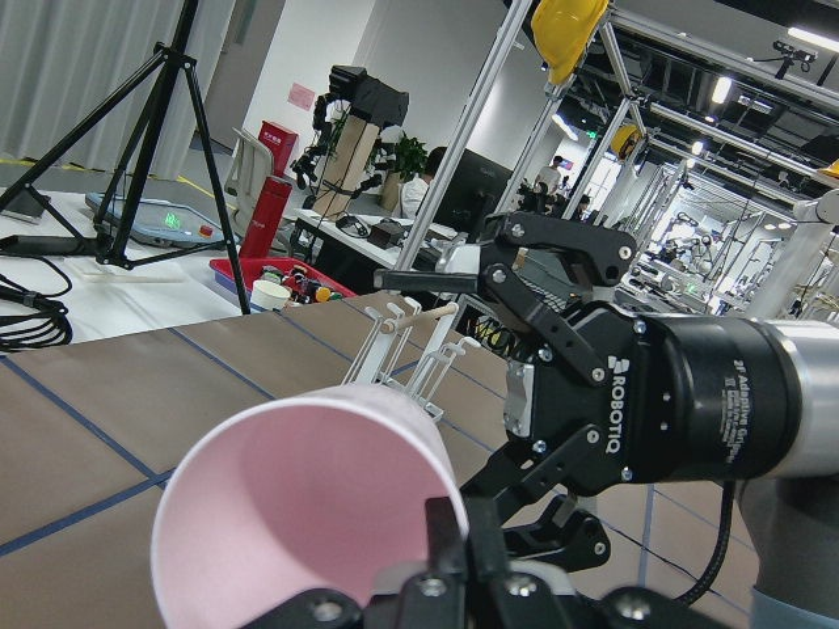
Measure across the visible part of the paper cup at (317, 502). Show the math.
Physical size ≈ 7.5 cm
Edges: (153, 535), (452, 475)
Size in pixels = √((452 - 153)² + (535 - 475)²) = 305 px
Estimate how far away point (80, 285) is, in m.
1.040
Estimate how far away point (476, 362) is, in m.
1.327
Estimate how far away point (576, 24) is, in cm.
175.1
